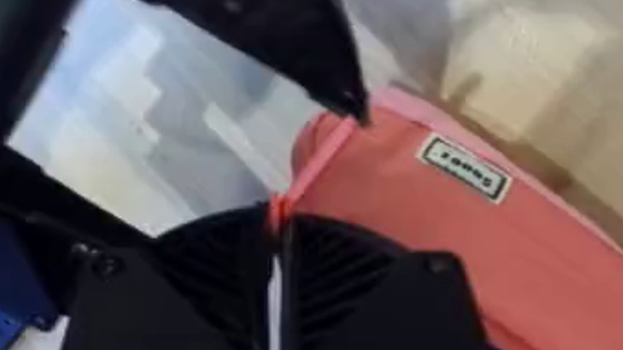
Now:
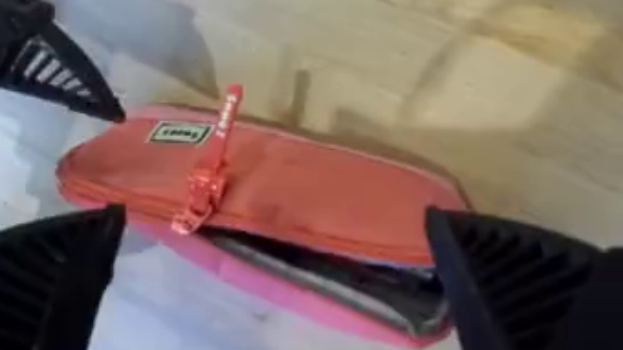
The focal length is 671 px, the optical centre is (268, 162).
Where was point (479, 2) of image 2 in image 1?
out of view
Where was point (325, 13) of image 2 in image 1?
out of view
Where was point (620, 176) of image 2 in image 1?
out of view
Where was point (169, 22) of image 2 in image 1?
[457, 6]
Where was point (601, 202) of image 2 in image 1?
out of view
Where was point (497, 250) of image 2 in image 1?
on the gripper
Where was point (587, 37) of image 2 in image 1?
out of view
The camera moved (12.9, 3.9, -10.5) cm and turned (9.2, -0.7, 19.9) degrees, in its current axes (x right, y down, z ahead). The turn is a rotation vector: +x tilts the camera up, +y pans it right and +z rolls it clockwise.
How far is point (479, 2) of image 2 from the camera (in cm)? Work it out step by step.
Match in image 1: out of view, so can't triangulate
Depth by eye: about 35.0 cm
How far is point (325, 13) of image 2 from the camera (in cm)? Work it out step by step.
Match in image 1: out of view, so can't triangulate
Depth by eye: about 37.9 cm
